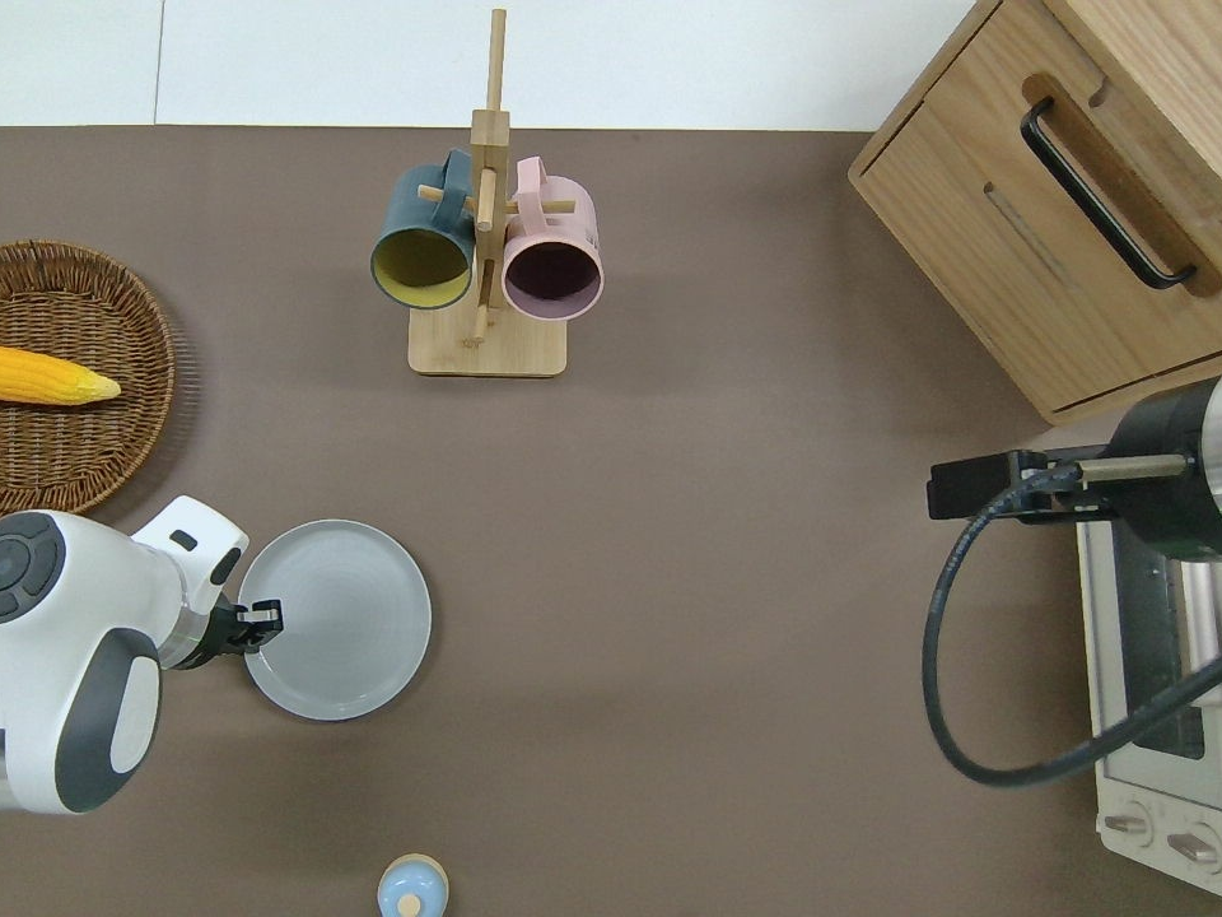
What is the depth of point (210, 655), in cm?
69.9
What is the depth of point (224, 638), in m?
0.70
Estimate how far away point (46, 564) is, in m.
0.50
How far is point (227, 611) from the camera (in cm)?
70.7
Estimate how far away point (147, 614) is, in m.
0.58
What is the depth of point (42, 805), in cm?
50.8
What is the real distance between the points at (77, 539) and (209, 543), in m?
0.14
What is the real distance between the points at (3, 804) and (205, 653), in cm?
19.2
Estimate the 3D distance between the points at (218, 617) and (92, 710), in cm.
18.0
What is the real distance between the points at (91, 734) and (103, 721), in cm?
0.9
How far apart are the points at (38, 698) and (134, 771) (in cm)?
8.1
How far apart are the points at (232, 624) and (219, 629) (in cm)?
1.9
